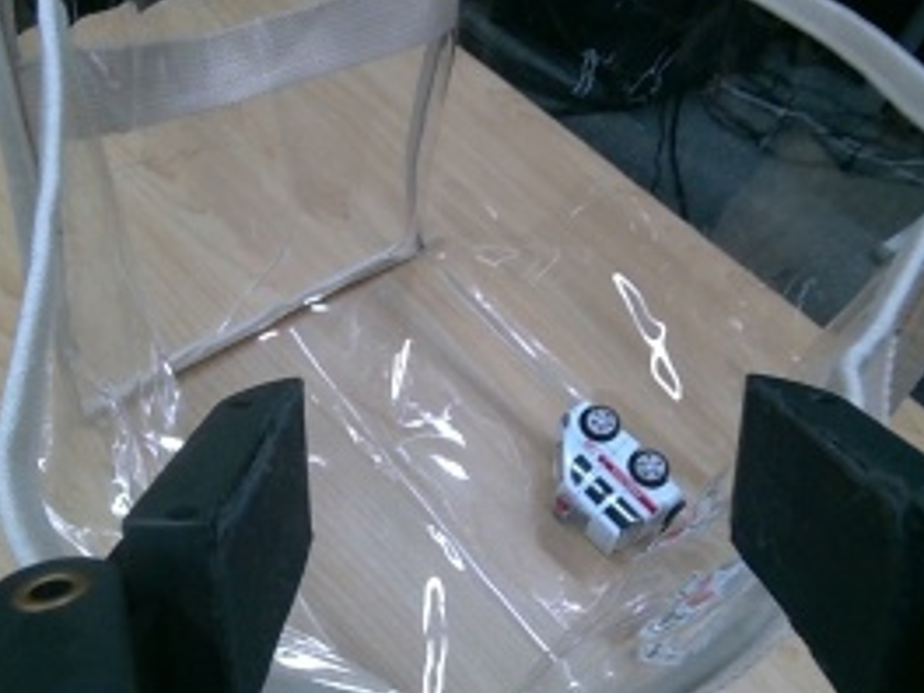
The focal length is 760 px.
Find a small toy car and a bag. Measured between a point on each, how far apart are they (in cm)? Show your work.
Small toy car: at (621, 498), depth ≈ 30.9 cm
Bag: at (260, 243), depth ≈ 40.3 cm
Gap across the image ≈ 20.9 cm
Depth gap = 40.3 - 30.9 = 9.4 cm
Straight-line distance = √(gap across the image² + depth gap²) = √(20.9² + 9.4²) = 22.9 cm
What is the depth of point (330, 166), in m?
0.45
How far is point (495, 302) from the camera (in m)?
0.41
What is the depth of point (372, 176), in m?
0.45
